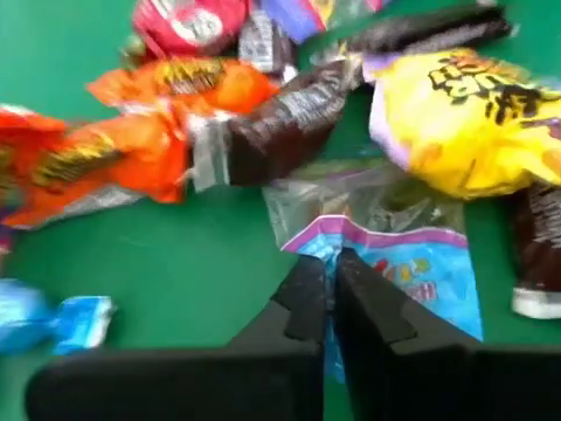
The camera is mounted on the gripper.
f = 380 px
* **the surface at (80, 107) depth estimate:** 16.4 cm
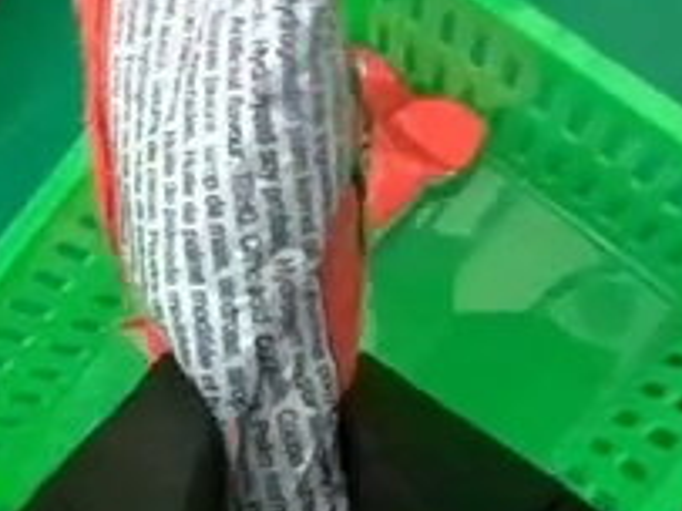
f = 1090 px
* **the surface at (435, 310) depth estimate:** 23.5 cm
